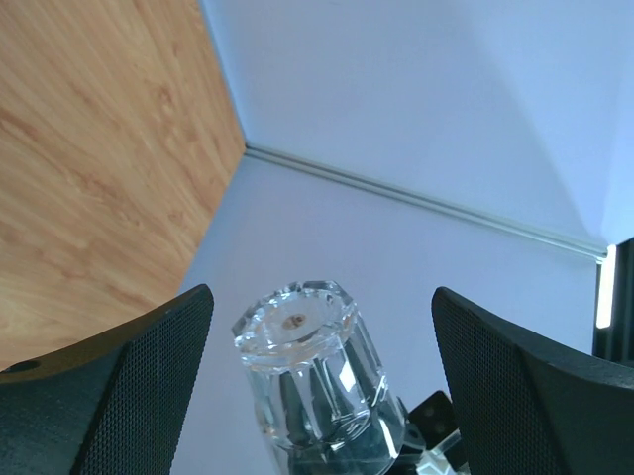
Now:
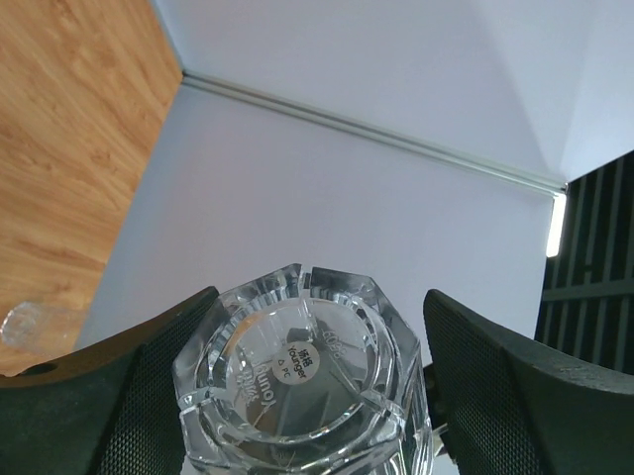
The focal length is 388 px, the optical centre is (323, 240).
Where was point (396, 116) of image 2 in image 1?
[437, 183]
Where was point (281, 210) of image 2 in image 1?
[328, 268]
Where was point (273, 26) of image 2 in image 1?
[329, 107]
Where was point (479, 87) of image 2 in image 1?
[516, 158]
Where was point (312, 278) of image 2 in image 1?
moved
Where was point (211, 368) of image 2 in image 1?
moved
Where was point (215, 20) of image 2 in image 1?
[279, 103]
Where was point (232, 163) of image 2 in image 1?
[284, 224]
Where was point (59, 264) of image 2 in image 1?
[132, 309]
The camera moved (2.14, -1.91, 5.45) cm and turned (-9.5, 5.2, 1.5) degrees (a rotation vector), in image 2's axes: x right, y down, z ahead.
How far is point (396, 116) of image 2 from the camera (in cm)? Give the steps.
In image 1: (437, 183)
Lens distortion: small
Corrected for the turn = (437, 183) rotated by (9.5, -5.2, -1.5) degrees = (401, 114)
Shift in x = 401 - 396 = 5 px, too small to triangulate
Estimated depth ≈ 84.9 cm
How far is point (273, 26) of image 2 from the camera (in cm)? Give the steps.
In image 1: (329, 107)
Lens distortion: small
Corrected for the turn = (329, 107) rotated by (9.5, -5.2, -1.5) degrees = (288, 30)
Shift in x = 288 - 273 = 15 px
Pixels from centre = 288 - 323 = -35 px
Depth = (focal length · move right - pixels from centre · move ahead) / shift = (388 · 2.14 - (-35) · 5.45) / 15 = (830.32 - (-190.75)) / 15 = 1021.07 / 15 = 68.1 cm
